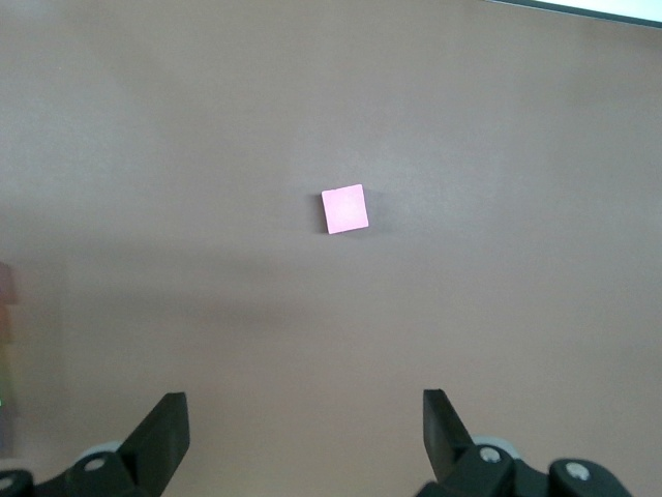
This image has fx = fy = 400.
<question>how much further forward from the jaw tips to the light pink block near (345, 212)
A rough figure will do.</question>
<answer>44 cm.</answer>
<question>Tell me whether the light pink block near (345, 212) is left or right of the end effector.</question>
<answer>Right.</answer>
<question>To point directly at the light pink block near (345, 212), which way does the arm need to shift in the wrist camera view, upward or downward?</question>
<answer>Up.</answer>
